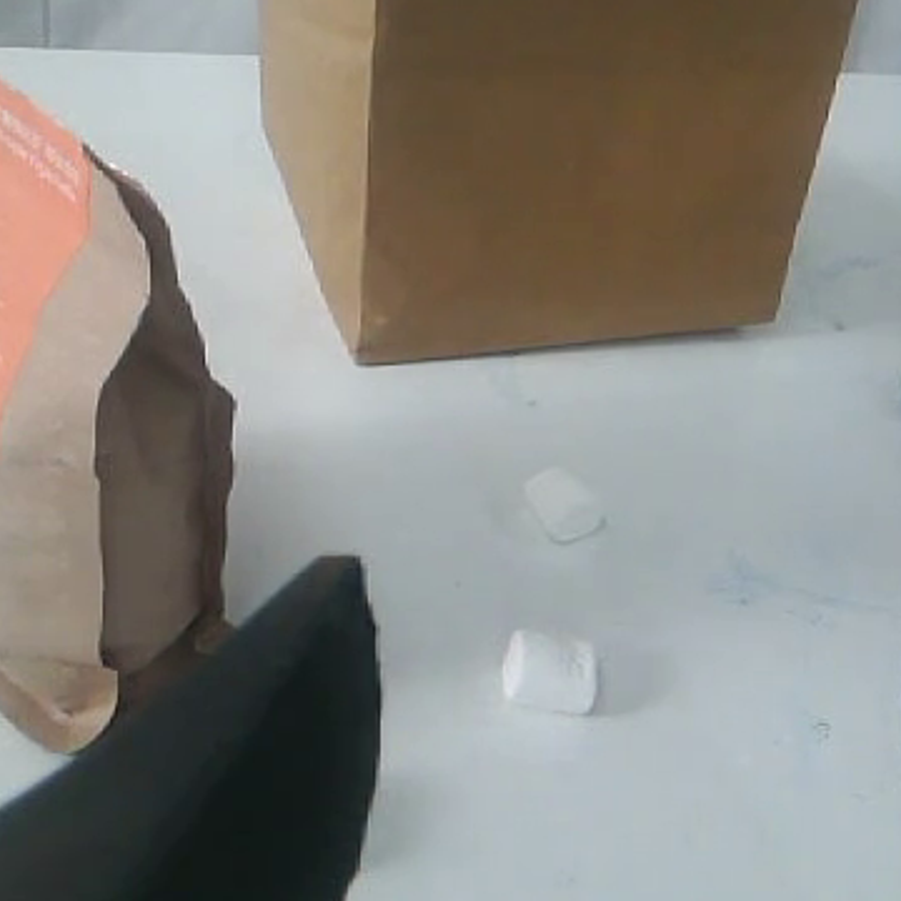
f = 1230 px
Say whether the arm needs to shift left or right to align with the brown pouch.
left

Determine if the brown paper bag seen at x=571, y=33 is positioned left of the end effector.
yes

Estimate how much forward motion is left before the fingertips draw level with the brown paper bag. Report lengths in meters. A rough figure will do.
0.38

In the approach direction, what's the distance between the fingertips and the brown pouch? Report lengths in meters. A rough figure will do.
0.17

